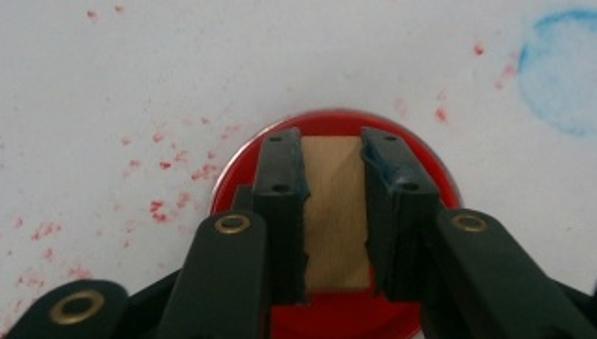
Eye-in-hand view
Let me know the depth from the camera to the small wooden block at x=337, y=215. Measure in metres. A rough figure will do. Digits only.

0.10

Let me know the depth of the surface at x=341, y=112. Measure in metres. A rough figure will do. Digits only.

0.13

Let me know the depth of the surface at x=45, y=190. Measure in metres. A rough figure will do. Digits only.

0.15

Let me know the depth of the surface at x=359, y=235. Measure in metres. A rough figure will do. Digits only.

0.10

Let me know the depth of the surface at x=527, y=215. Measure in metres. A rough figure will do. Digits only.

0.13

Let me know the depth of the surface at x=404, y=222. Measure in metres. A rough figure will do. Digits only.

0.08

